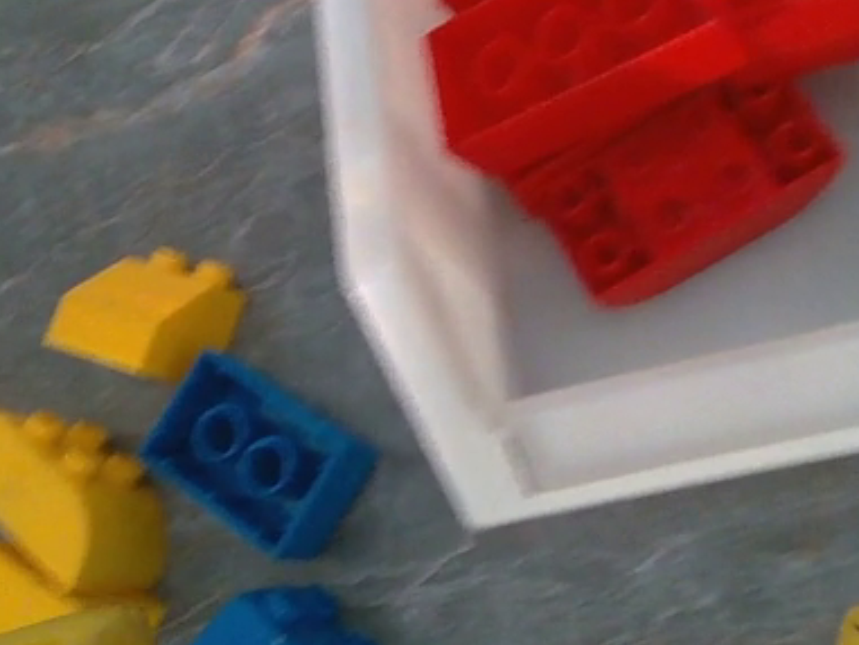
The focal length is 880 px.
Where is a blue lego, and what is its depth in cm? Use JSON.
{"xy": [244, 449], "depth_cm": 21.4}
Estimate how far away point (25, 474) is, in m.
0.216
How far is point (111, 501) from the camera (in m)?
0.219
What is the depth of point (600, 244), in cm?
19.8
